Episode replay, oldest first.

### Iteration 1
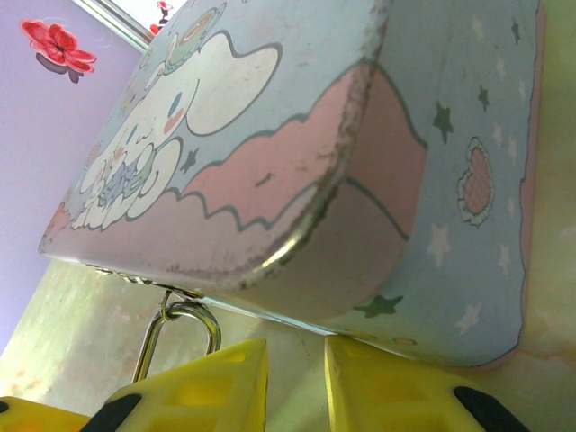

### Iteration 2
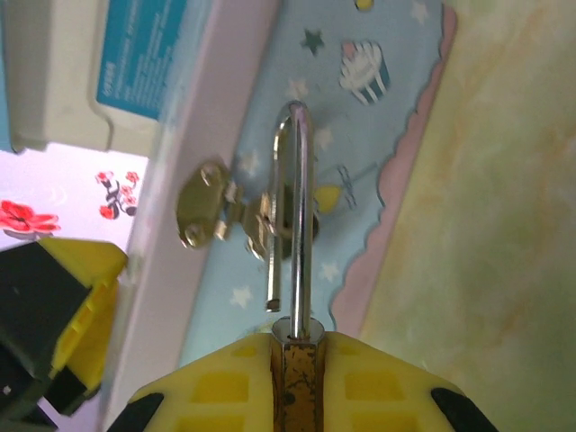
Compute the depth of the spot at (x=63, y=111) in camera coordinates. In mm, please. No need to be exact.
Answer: 256
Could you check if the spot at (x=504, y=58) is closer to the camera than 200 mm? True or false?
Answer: true
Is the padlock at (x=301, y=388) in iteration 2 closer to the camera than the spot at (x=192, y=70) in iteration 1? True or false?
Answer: true
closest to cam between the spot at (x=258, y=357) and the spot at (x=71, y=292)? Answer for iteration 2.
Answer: spot at (x=258, y=357)
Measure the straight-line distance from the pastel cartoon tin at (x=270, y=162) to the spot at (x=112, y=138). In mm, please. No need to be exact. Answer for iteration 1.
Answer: 119
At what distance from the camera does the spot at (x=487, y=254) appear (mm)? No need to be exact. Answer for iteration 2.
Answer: 87
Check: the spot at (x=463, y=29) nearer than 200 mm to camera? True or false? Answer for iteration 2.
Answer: true
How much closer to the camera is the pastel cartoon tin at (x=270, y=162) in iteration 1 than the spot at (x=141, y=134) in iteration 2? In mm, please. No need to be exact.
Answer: 240
